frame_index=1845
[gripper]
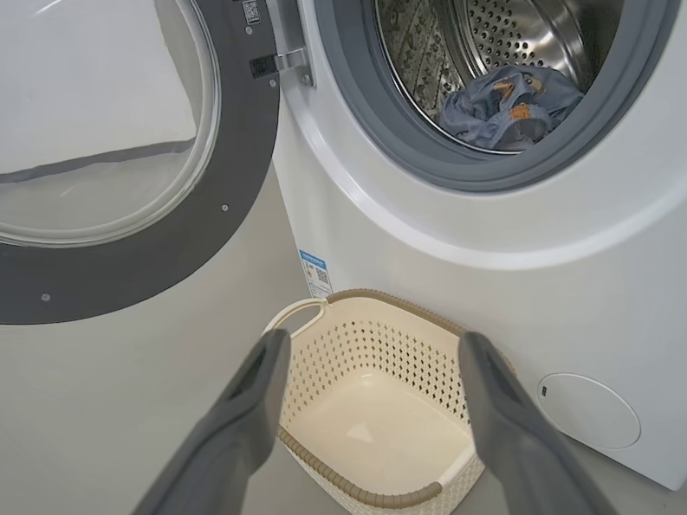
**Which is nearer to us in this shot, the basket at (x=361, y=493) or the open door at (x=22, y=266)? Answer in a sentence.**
I'd say the basket.

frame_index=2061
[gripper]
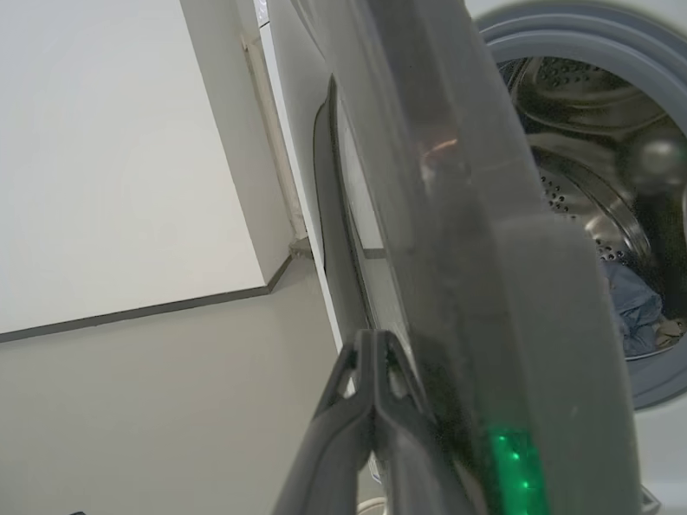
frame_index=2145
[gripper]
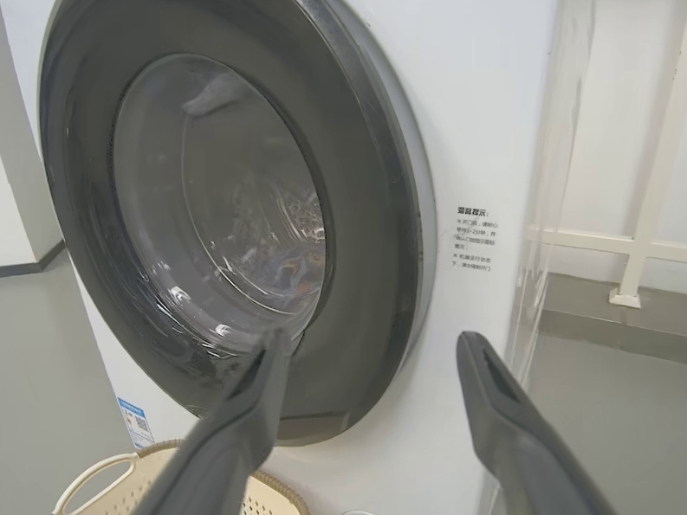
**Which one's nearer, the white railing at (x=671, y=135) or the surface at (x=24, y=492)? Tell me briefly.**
The surface at (x=24, y=492), by the look of it.

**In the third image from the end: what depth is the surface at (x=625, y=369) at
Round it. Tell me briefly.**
Approximately 36 cm.

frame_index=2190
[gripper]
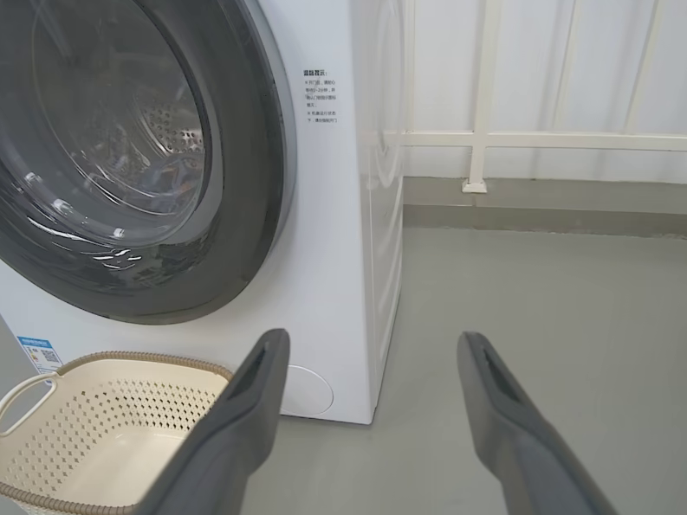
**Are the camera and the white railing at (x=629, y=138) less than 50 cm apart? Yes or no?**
No

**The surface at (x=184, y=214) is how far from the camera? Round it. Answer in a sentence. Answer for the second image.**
I'd say 150 cm.

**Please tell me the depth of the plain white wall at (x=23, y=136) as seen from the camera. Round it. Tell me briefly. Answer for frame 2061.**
Approximately 145 cm.

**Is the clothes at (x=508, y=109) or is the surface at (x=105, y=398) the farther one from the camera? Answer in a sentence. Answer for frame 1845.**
The surface at (x=105, y=398) is deeper.

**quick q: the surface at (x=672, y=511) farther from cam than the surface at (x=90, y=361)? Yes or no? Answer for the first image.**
No

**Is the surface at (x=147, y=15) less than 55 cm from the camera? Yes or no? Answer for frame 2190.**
Yes

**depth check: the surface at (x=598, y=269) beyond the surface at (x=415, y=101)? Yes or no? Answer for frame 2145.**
Yes

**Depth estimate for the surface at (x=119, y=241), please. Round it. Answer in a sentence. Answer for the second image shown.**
The camera is 155 cm from the surface at (x=119, y=241).

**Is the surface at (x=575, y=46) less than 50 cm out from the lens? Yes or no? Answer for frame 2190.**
No

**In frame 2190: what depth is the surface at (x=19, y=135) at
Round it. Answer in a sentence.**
It's roughly 52 cm from the lens.

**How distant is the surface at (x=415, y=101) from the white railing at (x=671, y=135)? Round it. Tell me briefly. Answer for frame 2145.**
Somewhere around 81 cm.

